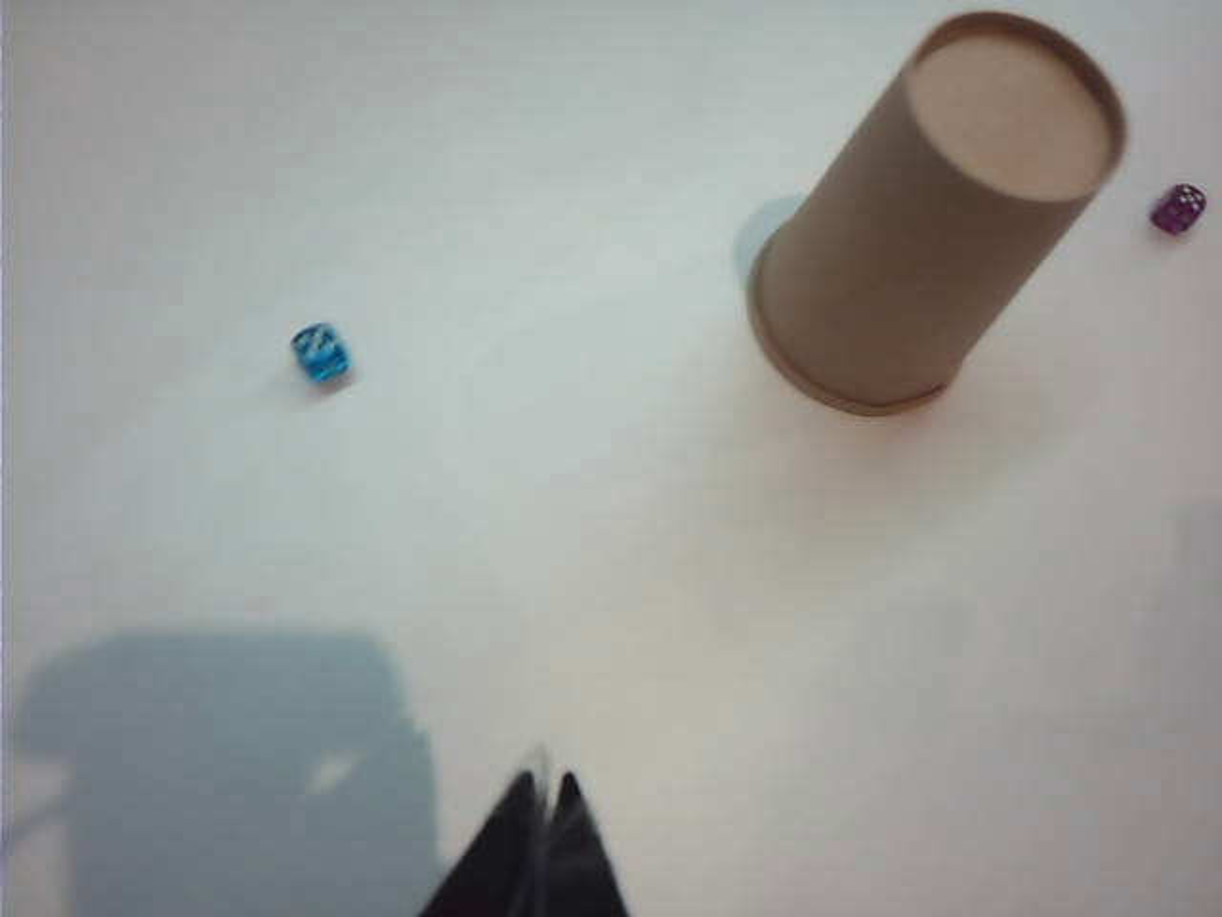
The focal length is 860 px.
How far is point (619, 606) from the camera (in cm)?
23.9
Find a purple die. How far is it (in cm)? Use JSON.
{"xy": [1180, 205], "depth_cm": 30.1}
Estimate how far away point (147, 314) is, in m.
0.246
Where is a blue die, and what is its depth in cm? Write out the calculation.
Position in the image: (319, 352)
Edge pixels: (307, 326), (333, 378)
Span in the image = √((333 - 307)² + (378 - 326)²) = 58 px
Actual span ≈ 1.5 cm
Depth = focal length × actual span / span in the image = 860 × 1.5 / 58 = 22.2 cm
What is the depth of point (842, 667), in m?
0.243
